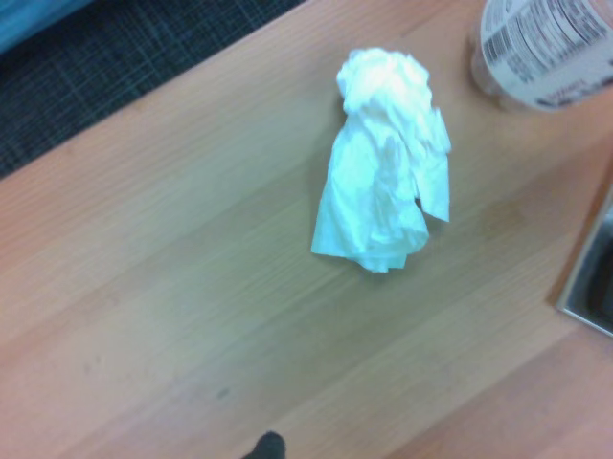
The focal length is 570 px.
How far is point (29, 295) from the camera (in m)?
0.295
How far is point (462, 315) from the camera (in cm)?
30.8
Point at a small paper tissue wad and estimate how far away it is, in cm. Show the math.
Position in the image: (393, 145)
Edge pixels: (332, 153), (447, 171)
Apparent size = sqrt((447 - 332)^2 + (171 - 153)^2) = 116 px
True size ≈ 6.0 cm
Depth = focal length * true size / apparent size = 570 * 6.0 / 116 = 29.5 cm
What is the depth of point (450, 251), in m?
0.309
